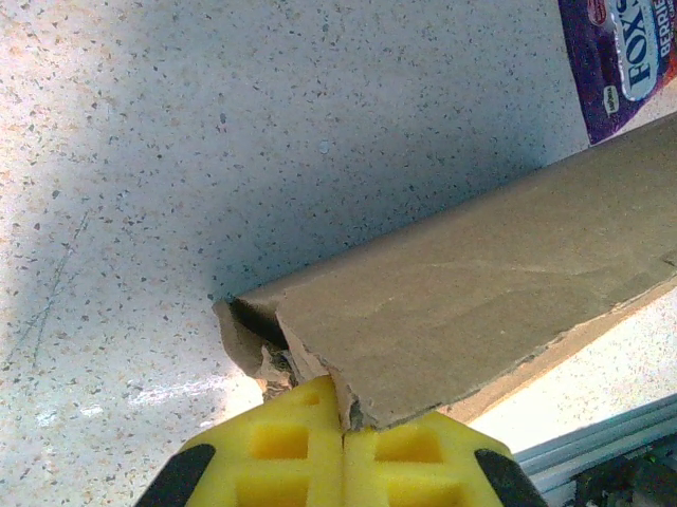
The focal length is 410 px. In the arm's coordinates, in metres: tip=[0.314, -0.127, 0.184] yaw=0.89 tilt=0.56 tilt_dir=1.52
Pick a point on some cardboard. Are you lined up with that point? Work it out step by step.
Cardboard: pixel (450, 312)
Where the gripper would land: (216, 269)
Offset right in the picture ≈ 0.022 m
Offset up in the picture ≈ 0.020 m (as if seen from straight overhead; perspective puts the point's pixel below the landing spot)
Picture right, in the arm's axes = (cos(yaw), sin(yaw)) = (cos(0.89), sin(0.89)) = (0.629, 0.777)
Picture up, in the arm's axes = (-sin(yaw), cos(yaw)) = (-0.777, 0.629)
Move = offset right · picture right + offset up · picture up = 0.022 · (0.629, 0.777) + 0.020 · (-0.777, 0.629) = (-0.002, 0.030) m
Goal = tip + move = (0.314, -0.127) + (-0.002, 0.030) = (0.312, -0.097) m
Length of the move = √((-0.002)² + 0.030²) = 0.030 m
Lined up (within 0.02 m)? 0.030 ≥ 0.02, so no
